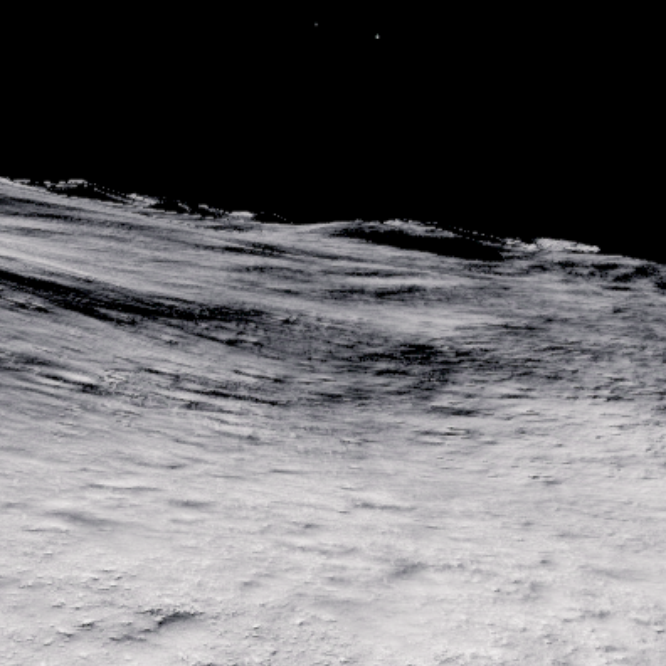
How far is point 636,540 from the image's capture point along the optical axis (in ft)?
38.6

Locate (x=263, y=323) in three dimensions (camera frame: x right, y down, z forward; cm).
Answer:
(-470, -47, 3817)

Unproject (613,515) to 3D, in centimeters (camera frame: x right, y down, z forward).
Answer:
(755, 494, 1360)

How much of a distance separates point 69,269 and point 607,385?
3807 cm

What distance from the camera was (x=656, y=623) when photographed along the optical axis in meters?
7.64

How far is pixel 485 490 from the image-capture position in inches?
591

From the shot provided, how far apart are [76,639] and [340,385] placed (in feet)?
73.2

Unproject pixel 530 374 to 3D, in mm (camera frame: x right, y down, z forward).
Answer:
(13375, 2884, 35099)

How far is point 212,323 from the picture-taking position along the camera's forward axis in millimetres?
34836

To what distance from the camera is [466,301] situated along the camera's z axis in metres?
66.9

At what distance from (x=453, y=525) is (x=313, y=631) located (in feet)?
20.0

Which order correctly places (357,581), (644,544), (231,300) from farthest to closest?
(231,300)
(644,544)
(357,581)

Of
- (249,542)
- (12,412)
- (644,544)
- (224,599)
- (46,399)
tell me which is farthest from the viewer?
(46,399)

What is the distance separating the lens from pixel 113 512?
9074 mm

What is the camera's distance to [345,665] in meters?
5.67

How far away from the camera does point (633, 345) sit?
4985 cm

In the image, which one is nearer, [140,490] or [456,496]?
[140,490]

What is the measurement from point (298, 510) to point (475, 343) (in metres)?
34.5

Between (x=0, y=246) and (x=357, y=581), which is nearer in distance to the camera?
(x=357, y=581)

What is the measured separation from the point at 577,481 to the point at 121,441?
13.7m

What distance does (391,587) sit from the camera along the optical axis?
7.90 m

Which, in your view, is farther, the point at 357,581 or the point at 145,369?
the point at 145,369

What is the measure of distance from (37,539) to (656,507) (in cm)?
1542
